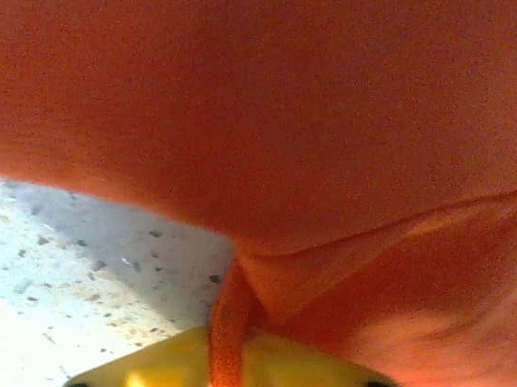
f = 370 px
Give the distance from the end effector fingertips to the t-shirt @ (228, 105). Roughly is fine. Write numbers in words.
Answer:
Six centimetres
